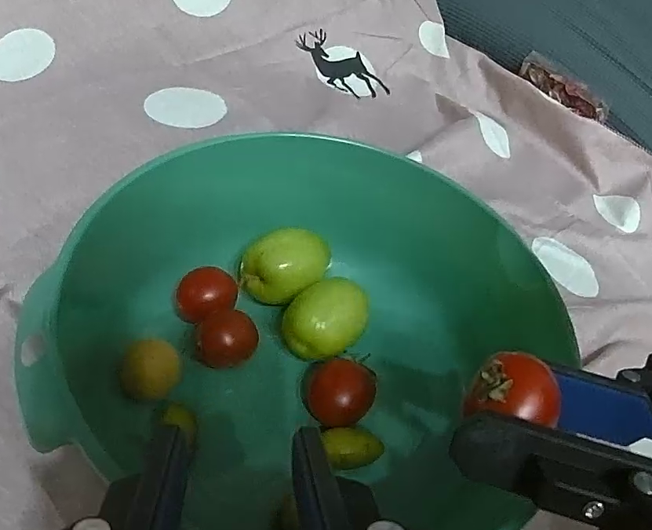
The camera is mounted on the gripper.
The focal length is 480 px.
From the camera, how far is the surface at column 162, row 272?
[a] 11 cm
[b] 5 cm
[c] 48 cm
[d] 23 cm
[d] 23 cm

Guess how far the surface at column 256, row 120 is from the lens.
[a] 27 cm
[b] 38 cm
[b] 38 cm

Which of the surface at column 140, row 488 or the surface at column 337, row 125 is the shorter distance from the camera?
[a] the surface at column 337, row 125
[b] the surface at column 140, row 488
[b] the surface at column 140, row 488

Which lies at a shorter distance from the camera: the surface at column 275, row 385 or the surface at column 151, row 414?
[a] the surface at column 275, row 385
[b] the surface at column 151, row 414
[b] the surface at column 151, row 414

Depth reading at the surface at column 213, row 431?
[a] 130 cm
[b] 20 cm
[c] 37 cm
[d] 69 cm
[b] 20 cm

